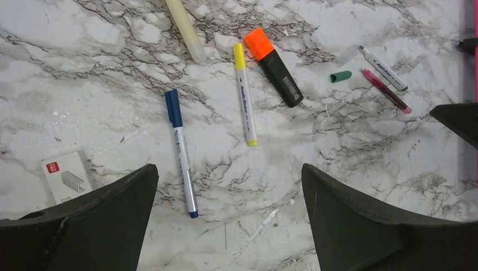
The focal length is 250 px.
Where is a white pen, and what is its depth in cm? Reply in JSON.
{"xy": [246, 104], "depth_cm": 28.8}
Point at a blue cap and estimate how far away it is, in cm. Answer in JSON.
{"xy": [171, 94], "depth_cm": 25.9}
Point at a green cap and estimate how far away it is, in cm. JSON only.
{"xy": [342, 75], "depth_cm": 34.4}
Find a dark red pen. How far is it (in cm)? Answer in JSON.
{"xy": [385, 90], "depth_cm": 37.7}
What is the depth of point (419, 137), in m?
0.41
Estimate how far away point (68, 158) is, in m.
0.22
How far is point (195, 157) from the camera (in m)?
0.28
